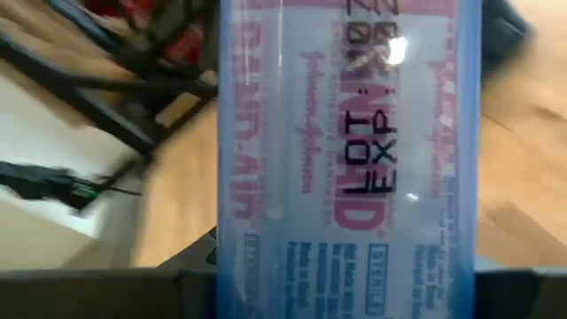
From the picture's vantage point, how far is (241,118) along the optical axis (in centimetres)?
6.1

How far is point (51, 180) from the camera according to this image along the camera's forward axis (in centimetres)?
65.8

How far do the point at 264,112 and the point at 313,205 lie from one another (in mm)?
22

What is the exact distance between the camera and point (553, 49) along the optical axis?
0.834 feet

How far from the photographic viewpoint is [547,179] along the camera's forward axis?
199mm

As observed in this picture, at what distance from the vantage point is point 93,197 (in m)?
0.725

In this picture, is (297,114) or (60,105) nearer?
(297,114)

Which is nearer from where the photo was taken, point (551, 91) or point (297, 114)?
point (297, 114)

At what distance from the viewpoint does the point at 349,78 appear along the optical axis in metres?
0.059

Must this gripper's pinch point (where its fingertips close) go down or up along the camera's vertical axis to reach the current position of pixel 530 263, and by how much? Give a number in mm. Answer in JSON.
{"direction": "down", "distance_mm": 46}

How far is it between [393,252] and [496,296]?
0.062 ft

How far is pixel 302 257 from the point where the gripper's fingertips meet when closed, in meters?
0.052

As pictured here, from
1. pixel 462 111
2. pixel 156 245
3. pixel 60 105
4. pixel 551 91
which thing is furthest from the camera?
pixel 60 105

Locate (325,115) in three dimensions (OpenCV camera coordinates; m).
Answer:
(0.009, -0.009, 0.060)

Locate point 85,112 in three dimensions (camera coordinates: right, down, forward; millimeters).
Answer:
(-415, -100, 597)

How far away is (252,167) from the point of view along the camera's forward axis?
0.197ft

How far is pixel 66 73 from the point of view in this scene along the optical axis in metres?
0.546

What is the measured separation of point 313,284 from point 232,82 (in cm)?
4.5

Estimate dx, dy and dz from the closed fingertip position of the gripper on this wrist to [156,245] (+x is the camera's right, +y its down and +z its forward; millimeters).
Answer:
(-208, 113, 336)

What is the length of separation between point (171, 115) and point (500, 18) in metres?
0.617

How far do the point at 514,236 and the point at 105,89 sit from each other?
0.690 m

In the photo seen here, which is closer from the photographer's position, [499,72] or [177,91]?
[499,72]

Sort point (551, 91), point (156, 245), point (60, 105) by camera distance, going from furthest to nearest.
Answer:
1. point (60, 105)
2. point (156, 245)
3. point (551, 91)

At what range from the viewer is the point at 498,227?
0.200 meters

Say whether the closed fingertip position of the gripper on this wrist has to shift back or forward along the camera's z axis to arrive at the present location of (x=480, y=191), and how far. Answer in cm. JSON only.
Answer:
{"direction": "forward", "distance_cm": 11.1}

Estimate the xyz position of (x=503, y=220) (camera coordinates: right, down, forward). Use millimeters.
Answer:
(155, 42, 200)

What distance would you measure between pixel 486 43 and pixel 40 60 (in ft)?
2.268
